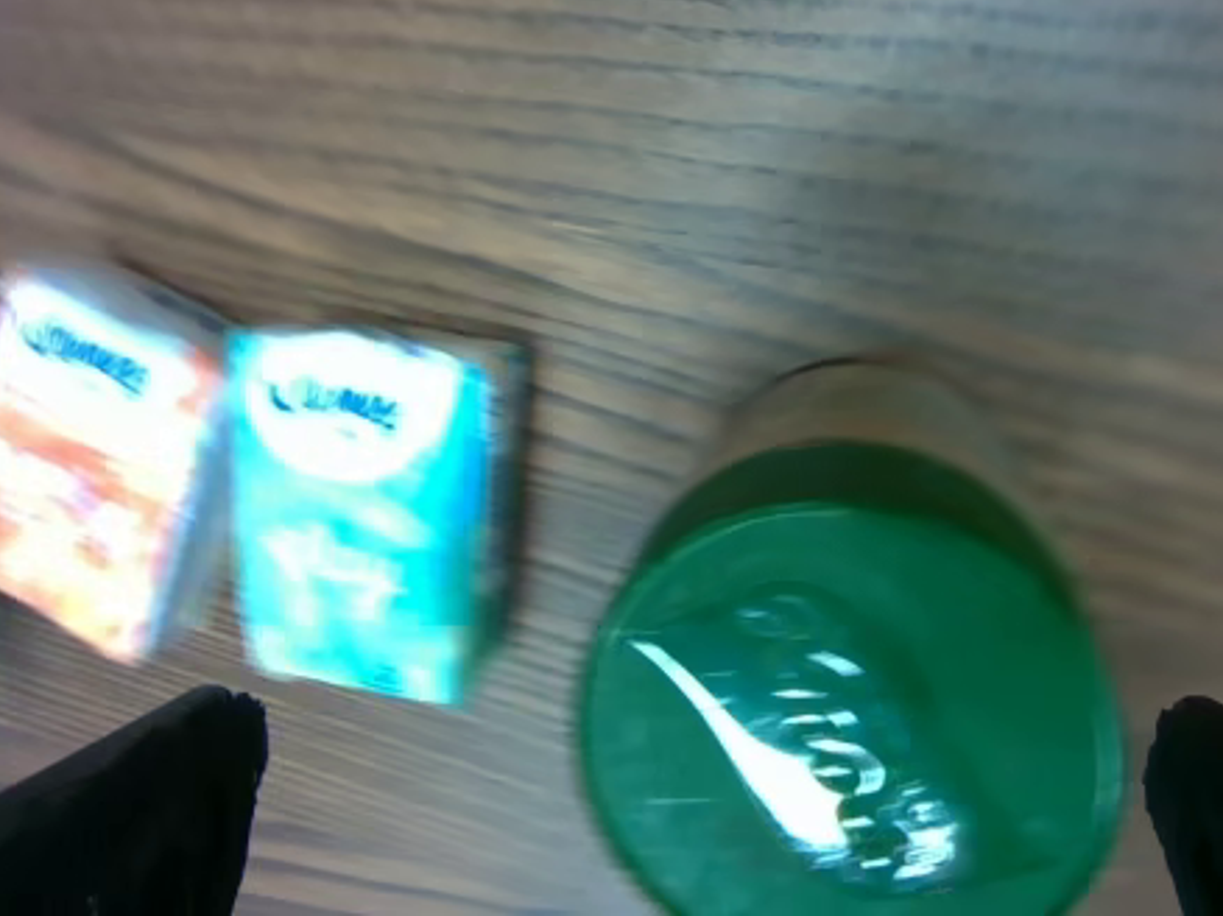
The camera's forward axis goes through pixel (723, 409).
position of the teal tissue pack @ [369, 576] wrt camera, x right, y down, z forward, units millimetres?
(-69, 33, 177)
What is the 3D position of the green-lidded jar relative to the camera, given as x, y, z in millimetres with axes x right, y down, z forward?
(15, 38, 104)
